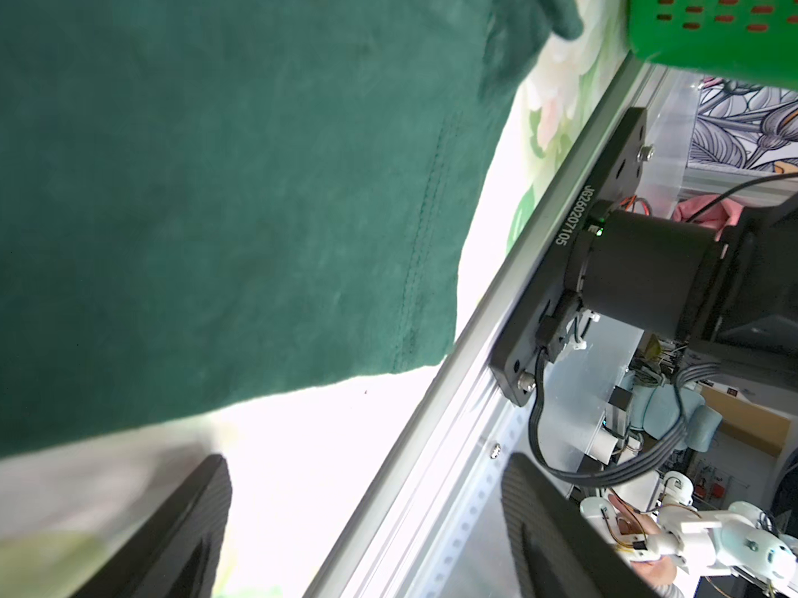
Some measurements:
In the wrist camera's image, what's the vertical gap between the green cloth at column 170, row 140 and the gripper's pointing direction in m? Tell me briefly. That's 0.076 metres up, gripper frame.
How far ahead of the fingertips is the green cloth, measured along the gripper's pointing direction in m? Tell me briefly. About 0.007 metres along the axis.
Would the bright green perforated basket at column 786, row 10 remain out ahead of the end effector after it moves 0.3 metres forward? Write 1 for yes and 0 for no. 0
left or right to line up w/ the green cloth? Tell me briefly. Left, I think.
Which direction, left or right, aligns the end effector with the bright green perforated basket? Tell me briefly. Going by the photo, right.
Tell me the up/down offset of the bright green perforated basket relative to the end effector's line of sight in the wrist image. Use m. Tell me briefly. About 0.104 metres up.
